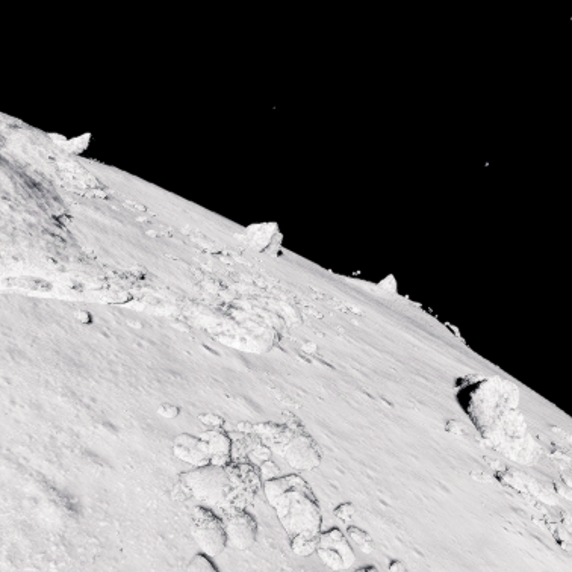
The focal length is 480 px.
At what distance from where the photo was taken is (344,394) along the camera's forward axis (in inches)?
786

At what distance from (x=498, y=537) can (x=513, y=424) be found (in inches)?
270

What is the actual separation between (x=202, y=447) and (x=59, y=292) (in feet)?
24.8

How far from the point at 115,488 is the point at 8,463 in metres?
2.02

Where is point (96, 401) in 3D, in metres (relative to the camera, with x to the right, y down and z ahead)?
(-4.51, 2.73, 13.40)

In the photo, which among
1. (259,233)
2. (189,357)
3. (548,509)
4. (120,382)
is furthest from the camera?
(259,233)

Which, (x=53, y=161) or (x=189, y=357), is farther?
(x=53, y=161)

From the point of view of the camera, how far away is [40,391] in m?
12.9

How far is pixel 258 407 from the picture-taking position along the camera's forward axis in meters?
16.3

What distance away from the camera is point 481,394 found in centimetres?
2275

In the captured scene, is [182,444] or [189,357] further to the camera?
[189,357]

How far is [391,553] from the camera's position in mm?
13070

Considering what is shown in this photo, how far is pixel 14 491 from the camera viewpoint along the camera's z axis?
34.0 ft

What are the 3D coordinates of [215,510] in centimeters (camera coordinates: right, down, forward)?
(-140, 486, 1191)

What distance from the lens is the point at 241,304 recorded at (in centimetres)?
2286

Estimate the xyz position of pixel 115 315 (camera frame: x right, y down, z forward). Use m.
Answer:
(-5.51, 0.85, 17.70)

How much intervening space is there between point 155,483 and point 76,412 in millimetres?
2611

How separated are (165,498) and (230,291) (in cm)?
1380

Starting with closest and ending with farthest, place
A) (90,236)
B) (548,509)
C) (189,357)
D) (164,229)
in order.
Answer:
(189,357) → (548,509) → (90,236) → (164,229)

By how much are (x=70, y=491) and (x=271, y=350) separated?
34.9ft

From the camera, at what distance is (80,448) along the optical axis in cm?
1188

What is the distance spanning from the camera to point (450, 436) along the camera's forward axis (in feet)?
67.9
